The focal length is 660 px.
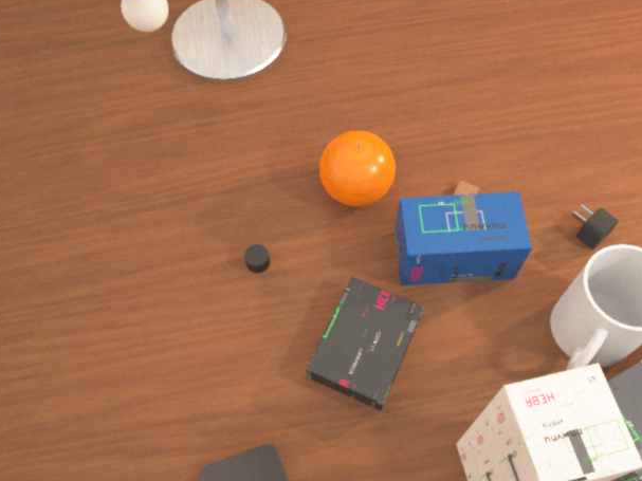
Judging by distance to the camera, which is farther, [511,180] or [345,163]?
[511,180]

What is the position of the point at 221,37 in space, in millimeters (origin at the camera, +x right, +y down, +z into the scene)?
(-131, -267, 876)

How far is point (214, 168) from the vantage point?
794 millimetres

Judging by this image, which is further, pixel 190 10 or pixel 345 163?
pixel 190 10

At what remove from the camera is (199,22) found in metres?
0.89

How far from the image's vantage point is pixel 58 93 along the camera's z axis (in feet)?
2.80

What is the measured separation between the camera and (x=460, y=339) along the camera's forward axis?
27.09 inches

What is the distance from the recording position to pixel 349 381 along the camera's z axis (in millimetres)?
640

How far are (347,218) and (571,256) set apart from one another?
0.25 m

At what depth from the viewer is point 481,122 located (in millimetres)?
821

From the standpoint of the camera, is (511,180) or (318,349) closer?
(318,349)

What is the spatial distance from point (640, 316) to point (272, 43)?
0.55 m

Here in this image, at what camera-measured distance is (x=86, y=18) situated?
915 mm

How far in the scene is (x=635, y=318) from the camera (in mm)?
680

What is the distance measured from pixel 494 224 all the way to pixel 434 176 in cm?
13.7

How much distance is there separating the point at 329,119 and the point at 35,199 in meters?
0.36

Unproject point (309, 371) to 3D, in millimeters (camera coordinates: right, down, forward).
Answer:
(-11, 128, 647)

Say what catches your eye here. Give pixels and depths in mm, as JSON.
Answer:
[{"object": "cap", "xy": [257, 258], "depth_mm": 715}, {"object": "mug", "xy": [617, 294], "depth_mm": 691}, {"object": "box", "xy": [548, 439], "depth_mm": 443}]
